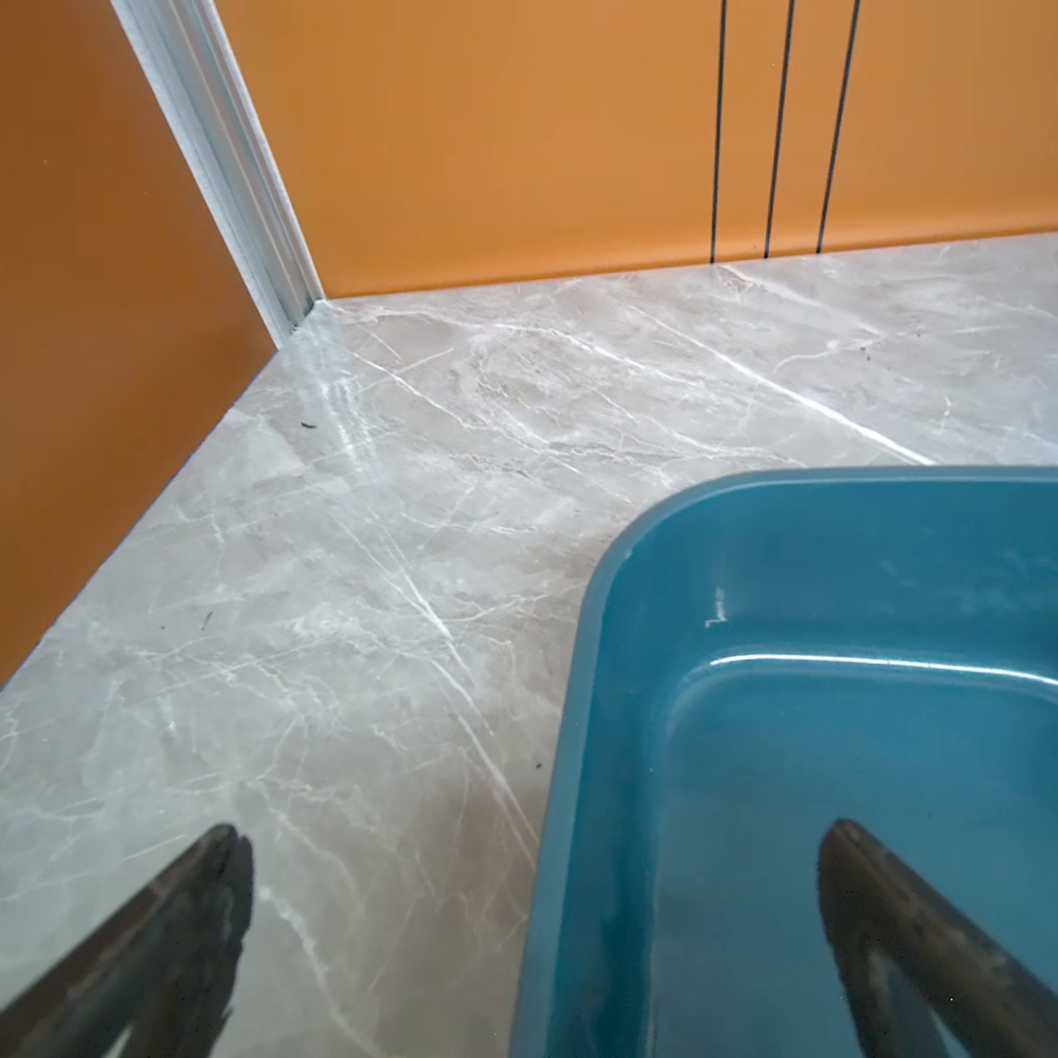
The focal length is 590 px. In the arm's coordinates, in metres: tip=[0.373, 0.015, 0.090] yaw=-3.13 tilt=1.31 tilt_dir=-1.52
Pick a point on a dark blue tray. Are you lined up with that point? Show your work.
Dark blue tray: at (993, 733)
Where the gripper would land if it went straight down: (538, 886)
Error right in the image ≈ 0.121 m
Error up in the image ≈ 0.048 m
Image right, in the arm's axes = (cos(yaw), sin(yaw)) = (cos(-3.13), sin(-3.13)) = (-1.000, -0.012)
Image up, in the arm's axes = (-sin(yaw), cos(yaw)) = (0.012, -1.000)
Move = error right × image right + error up × image up = 0.121 × (-1.000, -0.012) + 0.048 × (0.012, -1.000) = (-0.120, -0.049) m
Goal = tip + move = (0.373, 0.015) + (-0.120, -0.049) = (0.253, -0.034) m
Length of the move = √((-0.120)² + (-0.049)²) = 0.130 m
Lined up (within 0.02 m)? 0.130 ≥ 0.02, so no
